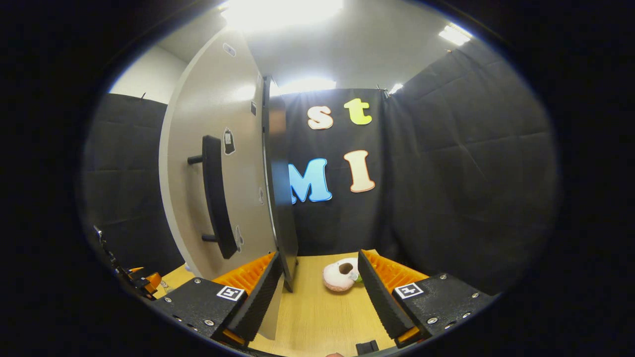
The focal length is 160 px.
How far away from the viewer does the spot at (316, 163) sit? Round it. 96 cm
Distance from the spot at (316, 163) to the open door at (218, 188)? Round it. 84 cm
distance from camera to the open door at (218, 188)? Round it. 14 cm
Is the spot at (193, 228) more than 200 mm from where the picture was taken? no
